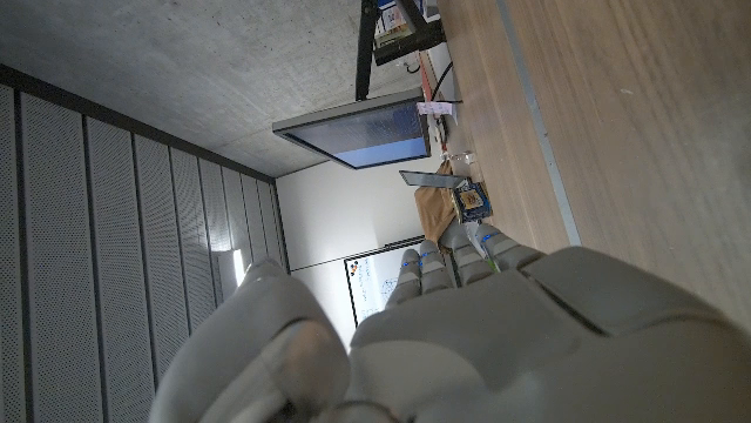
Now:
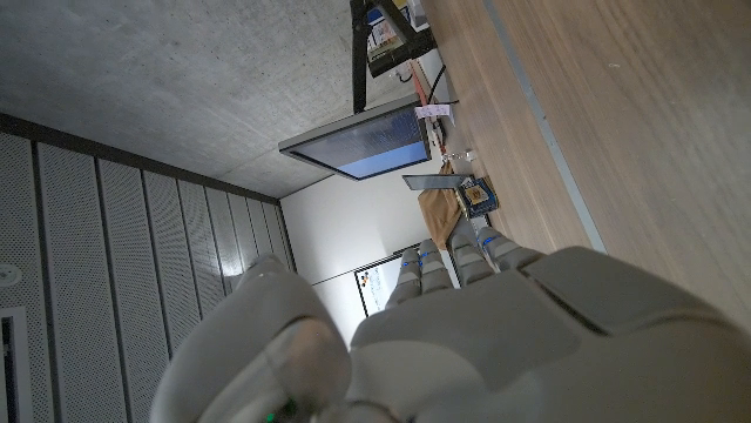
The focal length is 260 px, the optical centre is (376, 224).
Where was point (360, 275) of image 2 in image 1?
[350, 264]
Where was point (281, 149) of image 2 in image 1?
[275, 130]
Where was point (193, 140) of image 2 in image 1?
[188, 108]
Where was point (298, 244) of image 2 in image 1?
[290, 226]
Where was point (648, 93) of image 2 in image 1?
[660, 128]
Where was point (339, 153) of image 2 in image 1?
[338, 140]
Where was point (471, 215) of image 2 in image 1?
[464, 220]
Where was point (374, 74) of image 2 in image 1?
[379, 62]
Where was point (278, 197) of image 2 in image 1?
[274, 177]
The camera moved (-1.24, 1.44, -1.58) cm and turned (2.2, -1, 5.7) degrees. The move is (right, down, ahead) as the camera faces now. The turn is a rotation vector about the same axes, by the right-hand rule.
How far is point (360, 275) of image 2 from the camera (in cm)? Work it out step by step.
Same point in image 1: (350, 264)
Lens distortion: small
With the camera's turn undone = (350, 264) rotated by (-2.2, 1, -5.7) degrees = (359, 276)
Parallax in x = 359 - 360 = -1 px, too small to triangulate
Depth by eye ≈ 220.7 cm
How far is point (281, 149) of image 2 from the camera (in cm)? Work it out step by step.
Same point in image 1: (275, 130)
Lens distortion: small, but non-square pixels can throw off triangulation
Depth by eye ≈ 66.1 cm
